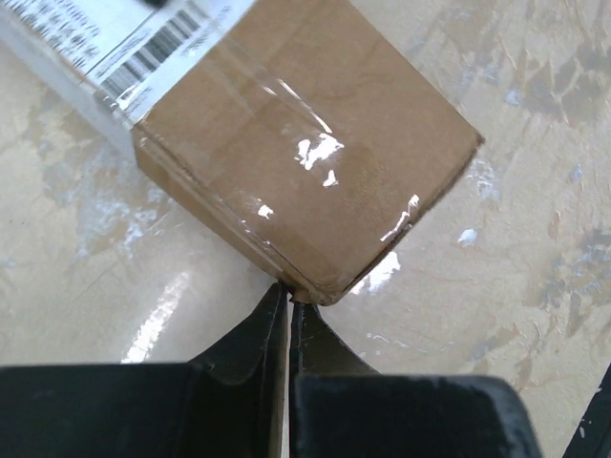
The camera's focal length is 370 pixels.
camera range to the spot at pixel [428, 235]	18.9 cm
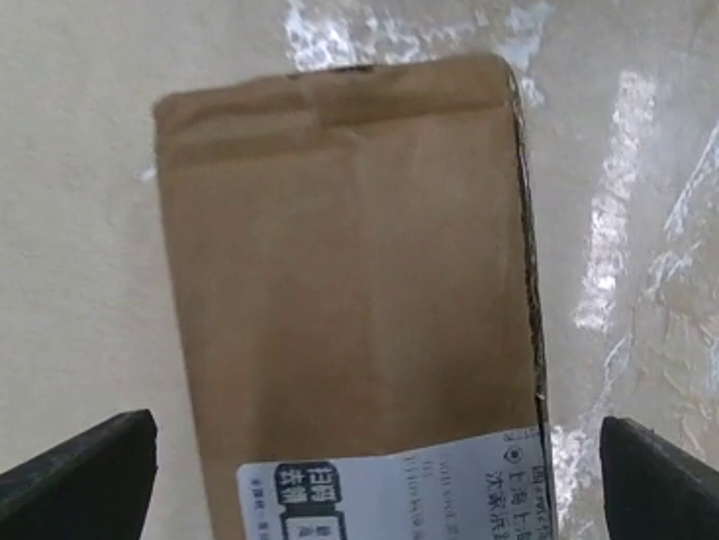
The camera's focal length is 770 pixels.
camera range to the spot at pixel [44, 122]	22.4 cm
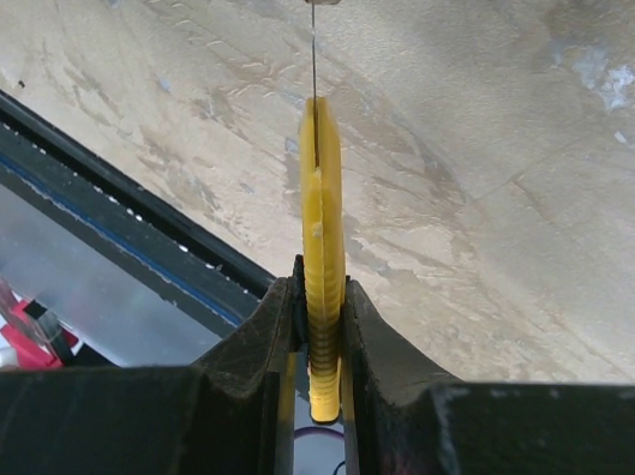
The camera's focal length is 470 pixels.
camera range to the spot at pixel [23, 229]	52.6 cm
